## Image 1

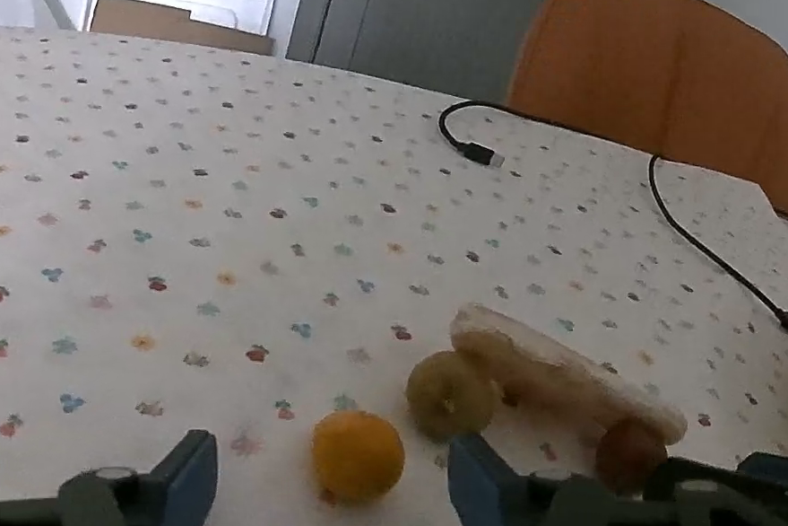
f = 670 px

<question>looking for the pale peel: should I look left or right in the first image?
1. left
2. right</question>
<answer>2</answer>
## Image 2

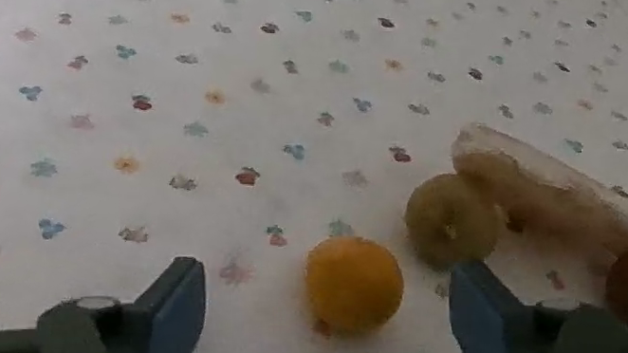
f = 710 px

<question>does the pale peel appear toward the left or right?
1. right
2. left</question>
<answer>1</answer>
